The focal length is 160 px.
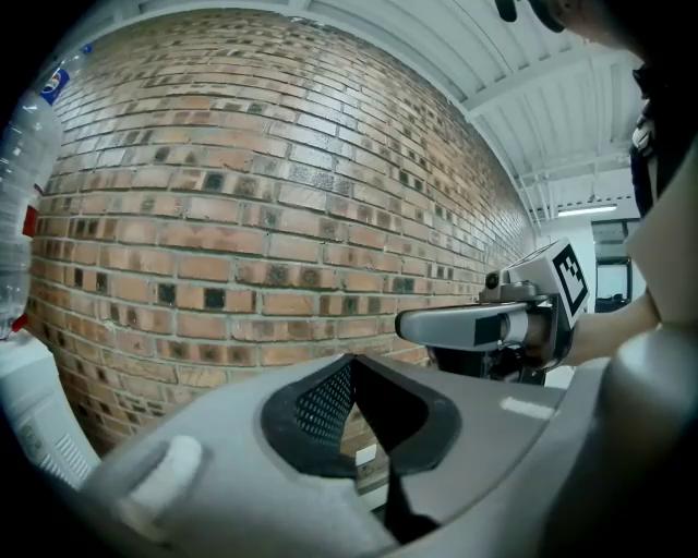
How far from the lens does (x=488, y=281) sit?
0.464ft

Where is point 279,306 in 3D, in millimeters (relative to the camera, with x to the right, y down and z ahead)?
(-156, 66, 335)

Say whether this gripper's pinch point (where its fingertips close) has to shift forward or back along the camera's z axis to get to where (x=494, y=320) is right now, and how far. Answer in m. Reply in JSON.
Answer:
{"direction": "back", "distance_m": 0.018}

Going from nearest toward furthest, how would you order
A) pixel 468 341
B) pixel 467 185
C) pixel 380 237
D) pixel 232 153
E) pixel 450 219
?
pixel 468 341
pixel 232 153
pixel 380 237
pixel 450 219
pixel 467 185

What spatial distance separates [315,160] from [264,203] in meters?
0.17

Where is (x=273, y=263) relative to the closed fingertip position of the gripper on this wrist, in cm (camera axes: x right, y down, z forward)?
(-17.4, -8.1, 21.7)

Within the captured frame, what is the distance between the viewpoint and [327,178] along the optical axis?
1.236ft

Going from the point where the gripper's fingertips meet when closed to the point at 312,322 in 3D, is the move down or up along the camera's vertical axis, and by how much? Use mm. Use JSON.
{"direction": "down", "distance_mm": 53}

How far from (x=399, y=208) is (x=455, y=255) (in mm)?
353

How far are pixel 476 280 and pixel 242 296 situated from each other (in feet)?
3.20

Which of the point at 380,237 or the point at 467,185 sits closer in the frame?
the point at 380,237

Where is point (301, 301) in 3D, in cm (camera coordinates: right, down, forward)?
(-11.3, 5.7, 35.7)

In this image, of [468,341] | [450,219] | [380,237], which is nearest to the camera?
[468,341]

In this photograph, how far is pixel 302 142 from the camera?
34.2cm

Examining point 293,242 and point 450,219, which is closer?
point 293,242

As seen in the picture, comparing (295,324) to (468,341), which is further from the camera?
(295,324)

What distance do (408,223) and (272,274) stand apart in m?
0.42

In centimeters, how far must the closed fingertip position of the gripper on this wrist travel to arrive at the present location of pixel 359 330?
33.0

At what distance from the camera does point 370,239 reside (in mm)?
436

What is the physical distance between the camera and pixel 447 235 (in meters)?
0.61

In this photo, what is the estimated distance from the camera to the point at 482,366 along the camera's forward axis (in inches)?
4.94

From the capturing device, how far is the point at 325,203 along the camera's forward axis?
37.7cm

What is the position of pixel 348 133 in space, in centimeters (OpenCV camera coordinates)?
(-1.2, -42.3, 40.0)

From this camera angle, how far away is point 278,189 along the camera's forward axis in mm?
325

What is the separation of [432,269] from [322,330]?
432 mm

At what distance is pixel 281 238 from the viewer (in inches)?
13.17

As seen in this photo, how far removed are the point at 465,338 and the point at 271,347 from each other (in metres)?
0.36
